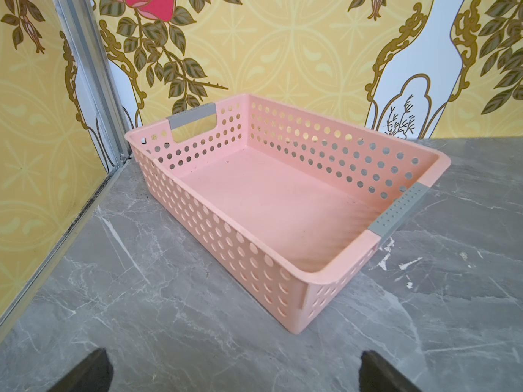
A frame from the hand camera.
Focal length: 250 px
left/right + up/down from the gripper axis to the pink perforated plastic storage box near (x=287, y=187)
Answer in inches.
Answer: To center the pink perforated plastic storage box near (x=287, y=187) on the tool axis, the gripper moves 3.2 in to the right and 1.4 in down.
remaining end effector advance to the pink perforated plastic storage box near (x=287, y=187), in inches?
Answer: The fingertips would draw even with the pink perforated plastic storage box near (x=287, y=187) after a forward move of 11.0 in.
